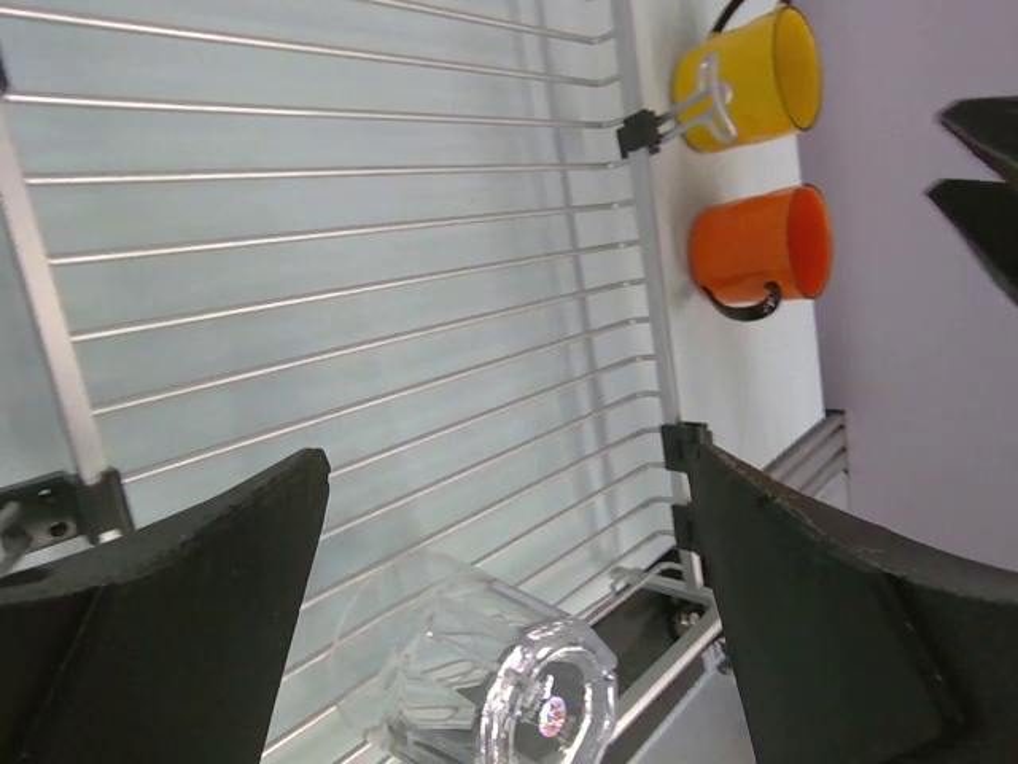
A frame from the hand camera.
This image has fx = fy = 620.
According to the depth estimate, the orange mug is 464 mm from the camera.
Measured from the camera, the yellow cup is 430 mm away.
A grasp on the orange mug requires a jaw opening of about 114 mm.
